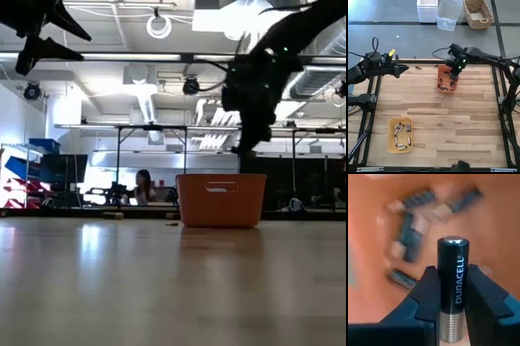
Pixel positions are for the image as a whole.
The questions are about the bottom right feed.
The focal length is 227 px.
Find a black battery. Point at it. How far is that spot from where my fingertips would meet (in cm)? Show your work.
Where the fingertips would meet: pixel (451, 276), depth ≈ 10.9 cm
Black battery: pixel (452, 269), depth ≈ 8.7 cm
Forward = object depth - fingertip depth = 8.7 - 10.9 = -2.2 cm
Right of the fingertips ≈ -0.2 cm
Down from the fingertips ≈ -0.7 cm
Total distance = √(forward² + right² + down²) = √((-2.2)² + (-0.2)² + (-0.7)²) = 2.3 cm
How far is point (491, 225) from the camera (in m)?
0.225
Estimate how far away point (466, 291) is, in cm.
8.7
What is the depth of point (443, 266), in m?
0.088
